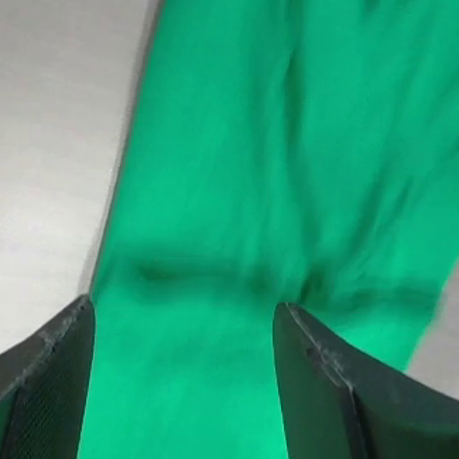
1. What lateral offset do the fingertips have to make up to be aligned with the green cloth at (360,51)? A rough figure will do. Write numbers in words.
Eight centimetres to the right.
2. Question for the scene: gripper goes 11 centimetres ahead in its facing direction — is the green cloth at (360,51) still beyond it? (Y/N)
Y.
